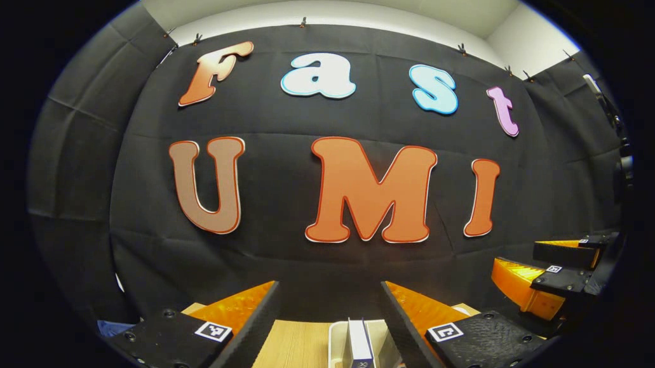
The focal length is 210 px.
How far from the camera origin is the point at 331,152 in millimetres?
538

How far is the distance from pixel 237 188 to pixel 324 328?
24.23 inches

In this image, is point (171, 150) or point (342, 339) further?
point (171, 150)

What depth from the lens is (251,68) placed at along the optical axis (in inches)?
22.51

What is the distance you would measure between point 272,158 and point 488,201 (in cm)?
73.6

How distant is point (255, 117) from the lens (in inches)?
21.55

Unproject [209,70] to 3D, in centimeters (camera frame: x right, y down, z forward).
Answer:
(-45.1, -50.3, 56.5)

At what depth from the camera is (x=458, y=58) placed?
0.605 meters

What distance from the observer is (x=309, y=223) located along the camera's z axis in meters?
0.536

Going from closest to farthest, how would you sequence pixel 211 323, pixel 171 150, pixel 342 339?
pixel 211 323 → pixel 342 339 → pixel 171 150

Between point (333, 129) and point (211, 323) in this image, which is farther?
point (333, 129)

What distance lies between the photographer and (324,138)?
1.774 ft

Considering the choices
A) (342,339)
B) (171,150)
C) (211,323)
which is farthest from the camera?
(171,150)

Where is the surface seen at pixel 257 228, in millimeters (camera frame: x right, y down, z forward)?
(-196, 140, 533)

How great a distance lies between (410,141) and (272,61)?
56.3 centimetres

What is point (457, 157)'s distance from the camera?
1.832ft

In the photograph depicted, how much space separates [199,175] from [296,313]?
0.618 m

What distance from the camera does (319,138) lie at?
21.37 inches

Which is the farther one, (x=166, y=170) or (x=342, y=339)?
(x=166, y=170)

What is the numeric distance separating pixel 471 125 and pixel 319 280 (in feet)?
2.613

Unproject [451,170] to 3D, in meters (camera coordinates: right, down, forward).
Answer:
(0.390, -0.049, 0.554)

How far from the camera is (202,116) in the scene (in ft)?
1.787

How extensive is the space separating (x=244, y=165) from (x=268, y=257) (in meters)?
0.312
